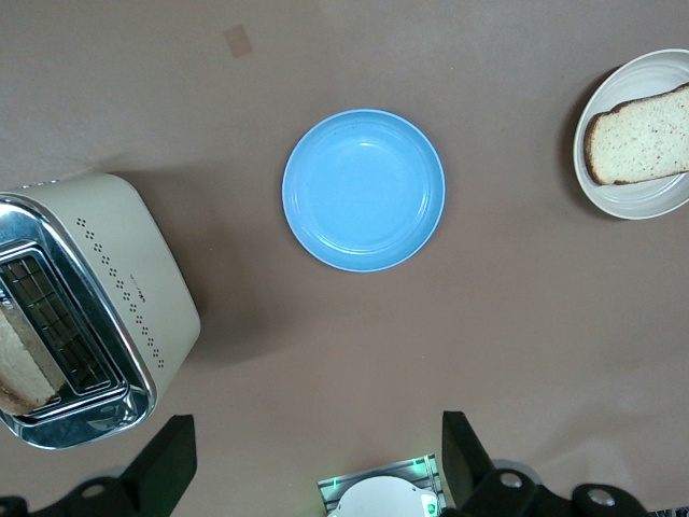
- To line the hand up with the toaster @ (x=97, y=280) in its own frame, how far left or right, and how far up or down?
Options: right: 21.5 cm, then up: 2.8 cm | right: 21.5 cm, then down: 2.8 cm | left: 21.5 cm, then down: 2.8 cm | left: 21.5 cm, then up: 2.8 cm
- left: 21.5 cm, then up: 2.8 cm
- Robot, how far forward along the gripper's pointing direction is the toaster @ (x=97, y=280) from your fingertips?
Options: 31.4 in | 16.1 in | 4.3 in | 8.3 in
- 8.3 in
